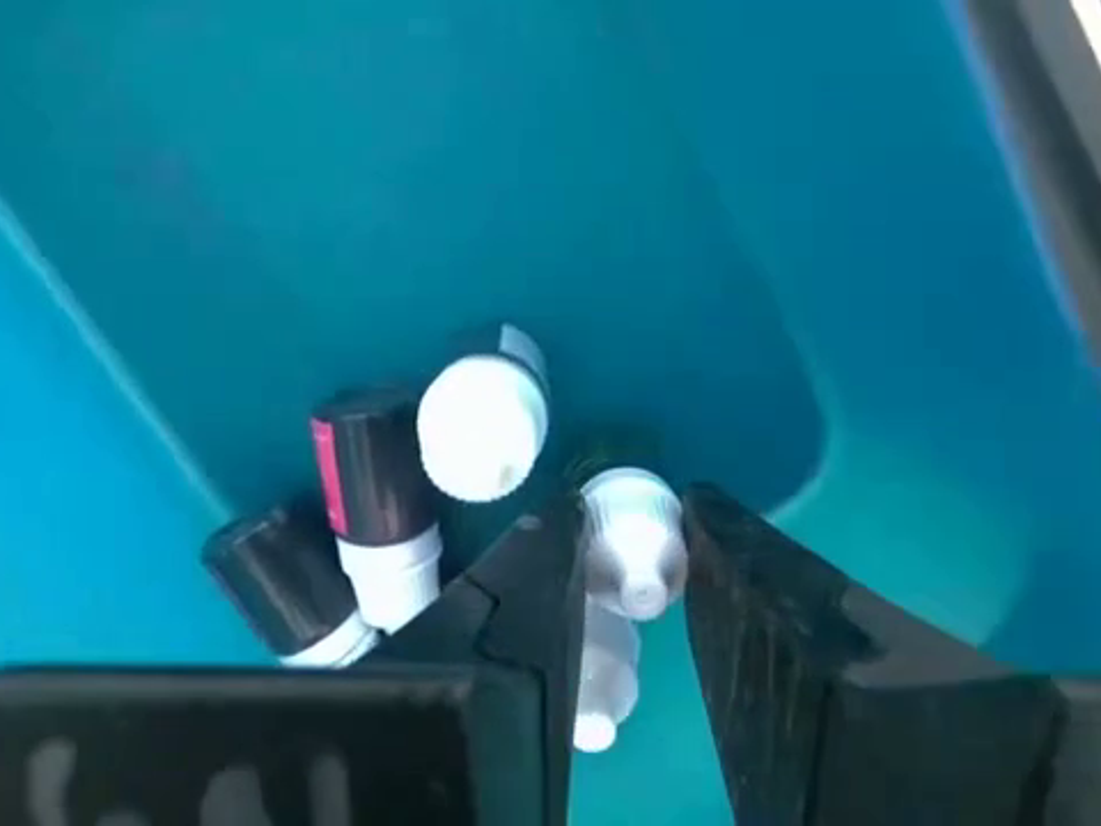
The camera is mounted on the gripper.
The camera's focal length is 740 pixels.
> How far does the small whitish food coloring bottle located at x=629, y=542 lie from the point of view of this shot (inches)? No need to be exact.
4 in.
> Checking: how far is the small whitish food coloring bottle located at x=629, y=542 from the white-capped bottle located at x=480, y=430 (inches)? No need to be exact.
About 1 in, straight-line.
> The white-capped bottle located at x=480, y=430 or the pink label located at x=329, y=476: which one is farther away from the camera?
I think the pink label.
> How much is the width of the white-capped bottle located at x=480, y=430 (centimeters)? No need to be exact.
Probably around 2 cm.
